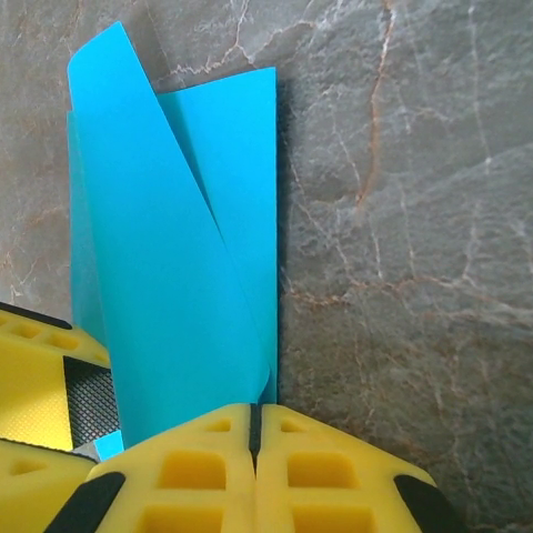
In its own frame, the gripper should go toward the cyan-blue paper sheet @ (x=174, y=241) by 2 cm to the left and 3 cm up.
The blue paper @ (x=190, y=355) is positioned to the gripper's left.
